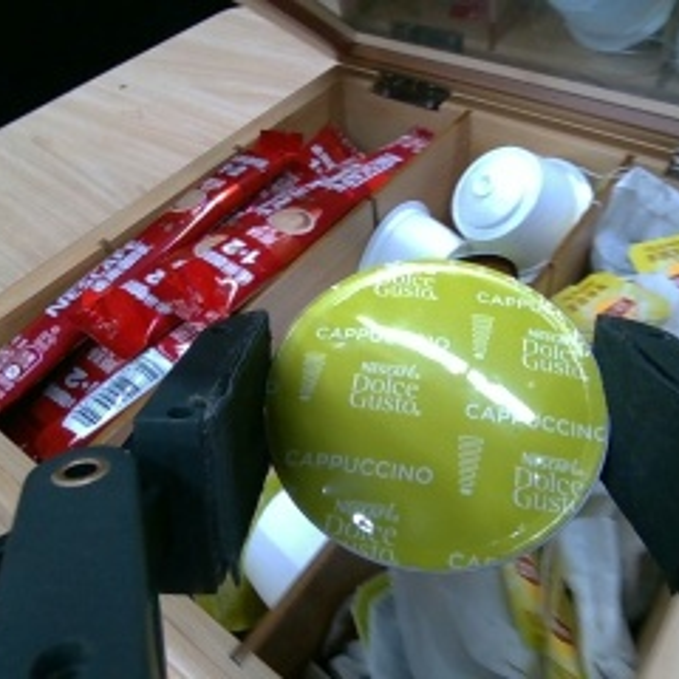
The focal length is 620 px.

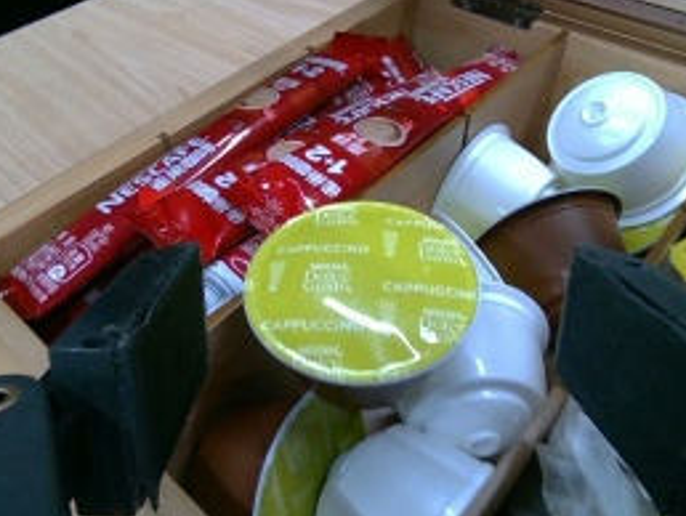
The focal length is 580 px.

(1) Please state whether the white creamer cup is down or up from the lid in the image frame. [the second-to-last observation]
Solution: up
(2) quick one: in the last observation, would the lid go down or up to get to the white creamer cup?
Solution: down
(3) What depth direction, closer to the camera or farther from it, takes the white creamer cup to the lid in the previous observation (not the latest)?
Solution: closer
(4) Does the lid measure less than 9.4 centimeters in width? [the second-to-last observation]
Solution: yes
